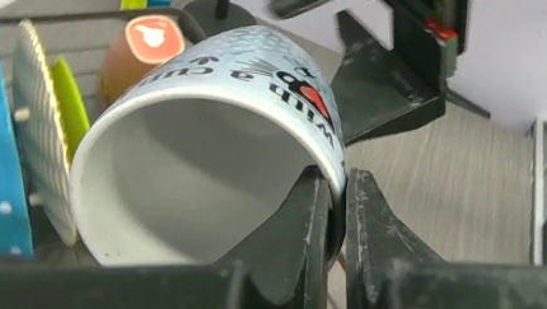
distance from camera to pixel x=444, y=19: 0.273 m
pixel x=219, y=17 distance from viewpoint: 0.763 m
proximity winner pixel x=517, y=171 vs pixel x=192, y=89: pixel x=192, y=89
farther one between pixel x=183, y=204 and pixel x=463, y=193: pixel x=463, y=193
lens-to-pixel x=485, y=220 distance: 0.633 m
